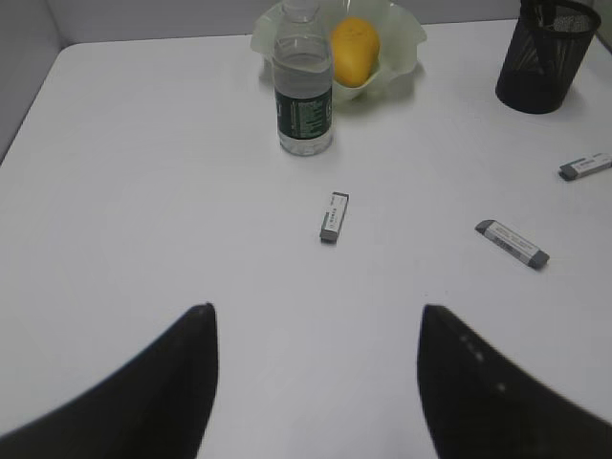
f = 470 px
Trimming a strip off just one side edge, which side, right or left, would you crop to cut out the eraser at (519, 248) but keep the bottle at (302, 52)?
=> right
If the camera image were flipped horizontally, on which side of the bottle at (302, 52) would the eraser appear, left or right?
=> left
